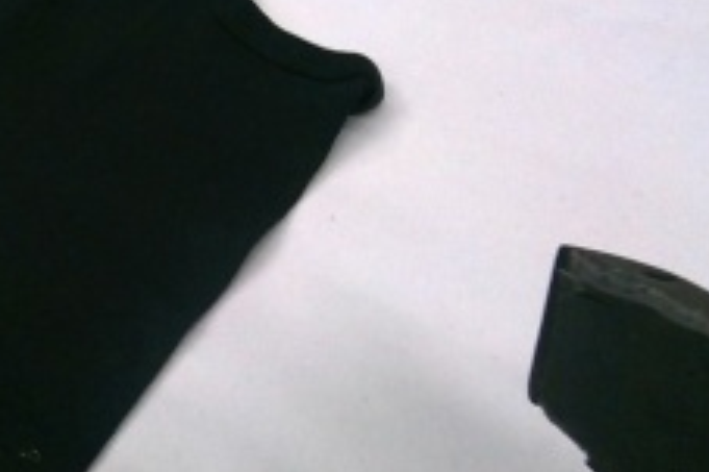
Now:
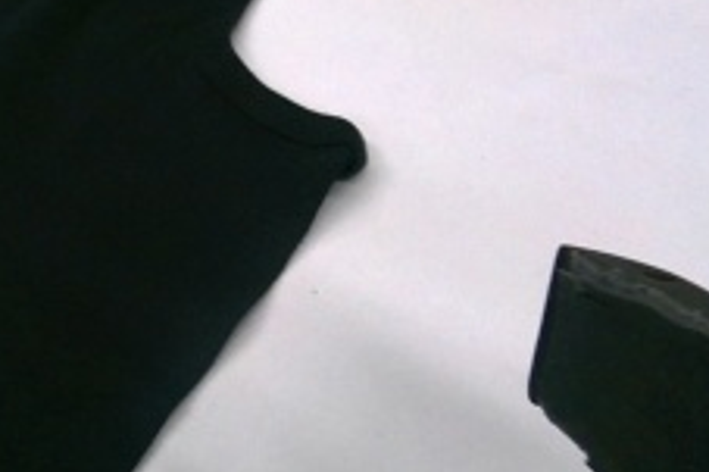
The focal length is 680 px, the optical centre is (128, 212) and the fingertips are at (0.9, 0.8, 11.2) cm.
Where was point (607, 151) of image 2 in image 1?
[625, 86]
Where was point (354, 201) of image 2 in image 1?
[370, 134]
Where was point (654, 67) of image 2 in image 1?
[672, 8]
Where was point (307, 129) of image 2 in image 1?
[321, 66]
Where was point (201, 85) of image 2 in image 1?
[213, 29]
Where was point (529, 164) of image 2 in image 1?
[546, 99]
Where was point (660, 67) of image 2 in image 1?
[678, 8]
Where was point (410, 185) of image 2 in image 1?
[426, 121]
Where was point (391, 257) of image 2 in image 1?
[409, 184]
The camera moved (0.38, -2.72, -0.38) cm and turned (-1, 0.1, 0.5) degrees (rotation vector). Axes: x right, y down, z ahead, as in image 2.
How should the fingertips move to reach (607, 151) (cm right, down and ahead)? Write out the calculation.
In image 1: (625, 86)
Lens distortion: small
Without the rotation = (625, 86) rotated by (1, -0.1, -0.5) degrees = (624, 70)
Disparity in y = 70 - 151 = -81 px
Pixels from centre = 70 - 212 = -142 px
Depth = (focal length * move down - pixels from centre * move ahead) / disparity = (680 * (-2.72) - (-142) * (-0.38)) / (-81) = (-1849.6 - 53.96) / (-81) = -1903.56 / (-81) = 23.5 cm
Right of the camera = (x - centre x) * depth / focal length = (607 - 128) * 23.5 / 680 = 16.6 cm
Down from the camera = (y - centre y) * depth / focal length = (151 - 212) * 23.5 / 680 = -2.1 cm
From the fingertips = (right, down, depth) - fingertips = (16.6, -2.1, 23.5) - (0.9, 0.8, 11.2) = (15.7, -2.9, 12.3) cm
Between the fingers? no
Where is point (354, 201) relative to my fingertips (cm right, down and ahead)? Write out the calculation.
In image 1: (370, 134)
Lens distortion: small
Without the rotation = (370, 134) rotated by (1, -0.1, -0.5) degrees = (368, 120)
Disparity in y = 120 - 201 = -81 px
Pixels from centre = 120 - 212 = -92 px
Depth = (focal length * move down - pixels from centre * move ahead) / disparity = (680 * (-2.72) - (-92) * (-0.38)) / (-81) = (-1849.6 - 34.96) / (-81) = -1884.56 / (-81) = 23.3 cm
Right of the camera = (x - centre x) * depth / focal length = (354 - 128) * 23.3 / 680 = 7.7 cm
Down from the camera = (y - centre y) * depth / focal length = (201 - 212) * 23.3 / 680 = -0.4 cm
From the fingertips = (right, down, depth) - fingertips = (7.7, -0.4, 23.3) - (0.9, 0.8, 11.2) = (6.8, -1.2, 12.1) cm
Between the fingers? no
